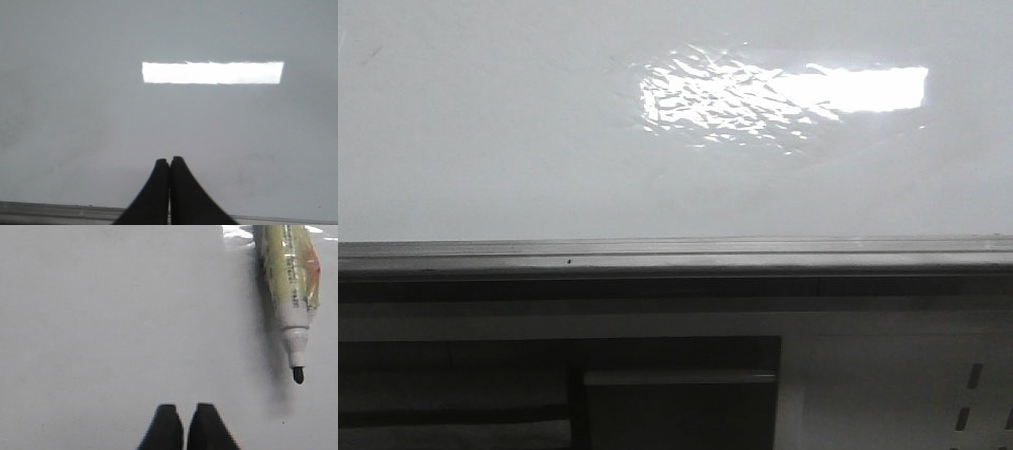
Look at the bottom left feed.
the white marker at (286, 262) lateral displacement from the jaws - 5.1cm right
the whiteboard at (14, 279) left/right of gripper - left
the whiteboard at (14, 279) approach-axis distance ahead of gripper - 16.3cm
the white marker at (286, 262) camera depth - 24.2cm
